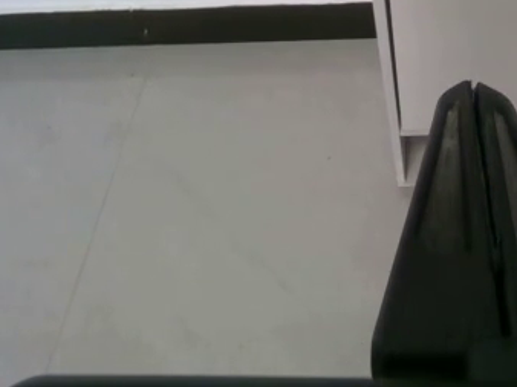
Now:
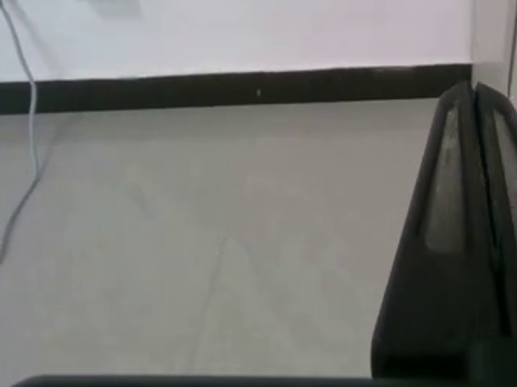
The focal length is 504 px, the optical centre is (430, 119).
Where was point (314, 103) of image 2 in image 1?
[211, 44]
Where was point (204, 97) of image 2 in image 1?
[77, 37]
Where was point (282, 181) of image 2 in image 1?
[164, 144]
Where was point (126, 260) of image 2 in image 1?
out of view
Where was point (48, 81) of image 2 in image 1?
out of view
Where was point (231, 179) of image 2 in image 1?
[106, 141]
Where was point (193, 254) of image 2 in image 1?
[54, 234]
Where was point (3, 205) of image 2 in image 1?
out of view
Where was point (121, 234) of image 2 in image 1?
out of view
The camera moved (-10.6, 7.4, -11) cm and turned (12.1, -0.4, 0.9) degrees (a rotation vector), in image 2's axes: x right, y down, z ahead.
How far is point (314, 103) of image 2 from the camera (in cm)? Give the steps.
In image 1: (211, 44)
Lens distortion: small
With the camera's turn undone = (211, 44) rotated by (-12.1, 0.4, -0.9) degrees = (217, 154)
Shift in x = 217 - 314 = -97 px
Pixels from centre = 217 - 430 = -213 px
Depth = (focal length * move right - pixels from centre * move ahead) / shift = (504 * (-10.6) - (-213) * (-11)) / (-97) = (-5342.4 - 2343) / (-97) = -7685.4 / (-97) = 79.2 cm
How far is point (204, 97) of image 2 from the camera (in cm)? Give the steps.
In image 1: (77, 37)
Lens distortion: small
With the camera's turn undone = (77, 37) rotated by (-12.1, 0.4, -0.9) degrees = (86, 150)
Shift in x = 86 - 204 = -118 px
Pixels from centre = 86 - 430 = -344 px
Depth = (focal length * move right - pixels from centre * move ahead) / shift = (504 * (-10.6) - (-344) * (-11)) / (-118) = (-5342.4 - 3784) / (-118) = -9126.4 / (-118) = 77.3 cm
